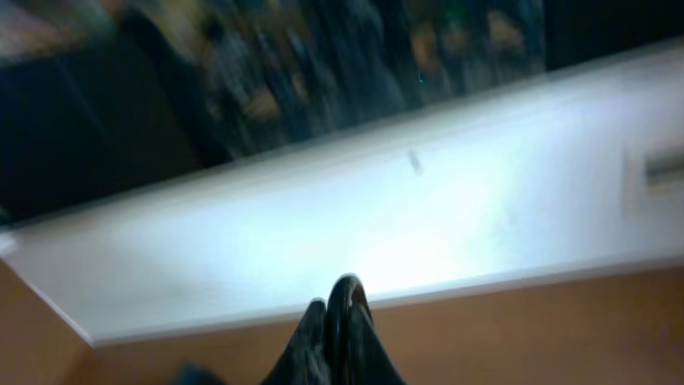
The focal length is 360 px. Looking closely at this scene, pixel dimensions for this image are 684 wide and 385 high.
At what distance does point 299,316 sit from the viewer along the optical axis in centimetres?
88.8

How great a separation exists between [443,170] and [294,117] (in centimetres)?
29.3

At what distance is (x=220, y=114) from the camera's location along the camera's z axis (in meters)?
0.691

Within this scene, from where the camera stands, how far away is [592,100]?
22.12 inches

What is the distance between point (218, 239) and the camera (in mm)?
793

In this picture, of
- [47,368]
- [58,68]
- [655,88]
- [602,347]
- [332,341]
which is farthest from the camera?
[47,368]

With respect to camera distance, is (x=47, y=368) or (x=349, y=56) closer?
(x=349, y=56)

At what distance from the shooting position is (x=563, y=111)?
0.575m

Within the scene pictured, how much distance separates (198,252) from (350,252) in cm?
35.0

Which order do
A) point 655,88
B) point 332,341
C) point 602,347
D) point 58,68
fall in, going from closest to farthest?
1. point 332,341
2. point 655,88
3. point 602,347
4. point 58,68

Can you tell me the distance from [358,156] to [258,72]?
0.772 ft

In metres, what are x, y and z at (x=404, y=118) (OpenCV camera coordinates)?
(0.113, -0.136, 0.660)

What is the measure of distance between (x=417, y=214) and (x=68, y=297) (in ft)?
3.160

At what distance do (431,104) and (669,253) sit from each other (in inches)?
21.41

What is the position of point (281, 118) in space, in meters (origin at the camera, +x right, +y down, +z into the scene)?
(-0.116, -0.141, 0.683)

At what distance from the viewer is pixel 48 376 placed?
0.963 m

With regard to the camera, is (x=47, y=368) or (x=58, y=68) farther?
(x=47, y=368)

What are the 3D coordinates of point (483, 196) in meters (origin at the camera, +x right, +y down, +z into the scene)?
(0.263, 0.008, 0.668)

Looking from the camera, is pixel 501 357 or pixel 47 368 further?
pixel 47 368

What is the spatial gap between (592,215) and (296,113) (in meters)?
0.582

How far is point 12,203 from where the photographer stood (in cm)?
85.0

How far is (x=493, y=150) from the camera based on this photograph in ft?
2.038

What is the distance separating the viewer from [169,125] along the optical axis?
71.3 cm
